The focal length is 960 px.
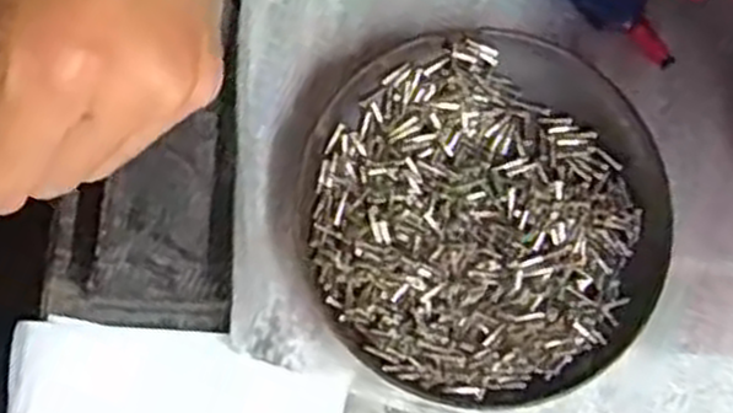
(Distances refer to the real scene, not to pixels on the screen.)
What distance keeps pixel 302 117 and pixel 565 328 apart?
0.108 meters

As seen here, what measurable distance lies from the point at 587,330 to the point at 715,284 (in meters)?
0.057

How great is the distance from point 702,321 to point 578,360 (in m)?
0.054

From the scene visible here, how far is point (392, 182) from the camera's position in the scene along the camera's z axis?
1.001ft

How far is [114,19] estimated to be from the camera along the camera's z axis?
203 millimetres

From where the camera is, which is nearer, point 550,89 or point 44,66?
point 44,66

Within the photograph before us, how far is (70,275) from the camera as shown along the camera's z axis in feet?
0.986

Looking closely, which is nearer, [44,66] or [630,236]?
[44,66]

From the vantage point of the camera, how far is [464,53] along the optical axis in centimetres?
31.2

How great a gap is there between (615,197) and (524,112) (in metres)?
0.041

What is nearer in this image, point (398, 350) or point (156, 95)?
point (156, 95)

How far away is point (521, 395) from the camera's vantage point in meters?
0.293

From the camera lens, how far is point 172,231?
29.2 centimetres

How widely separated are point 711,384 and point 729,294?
1.24 inches

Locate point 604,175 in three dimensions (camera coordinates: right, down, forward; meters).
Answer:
(0.078, -0.010, 0.313)

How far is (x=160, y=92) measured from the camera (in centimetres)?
21.8

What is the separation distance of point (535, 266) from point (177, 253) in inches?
4.42

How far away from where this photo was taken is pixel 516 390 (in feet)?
0.963

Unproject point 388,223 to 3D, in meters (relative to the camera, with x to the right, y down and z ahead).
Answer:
(0.007, 0.005, 0.296)

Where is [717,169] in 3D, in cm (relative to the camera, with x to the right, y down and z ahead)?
(12.3, -1.3, 33.3)

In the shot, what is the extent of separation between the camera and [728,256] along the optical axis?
1.077ft
